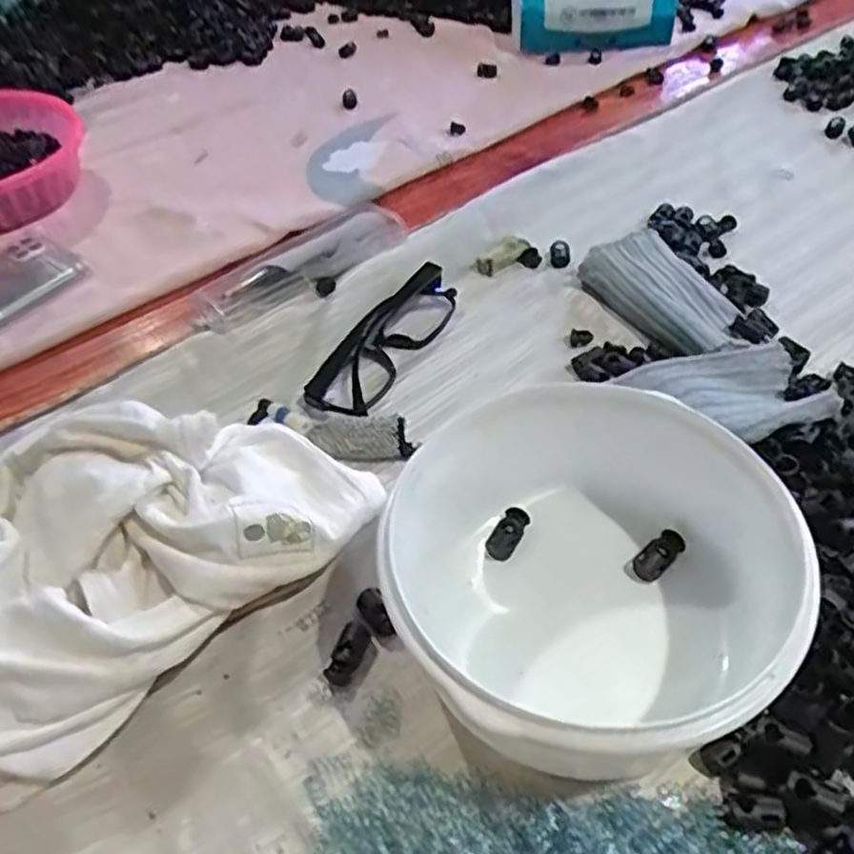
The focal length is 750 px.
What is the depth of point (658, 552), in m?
0.357
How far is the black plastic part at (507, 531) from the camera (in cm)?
37.7
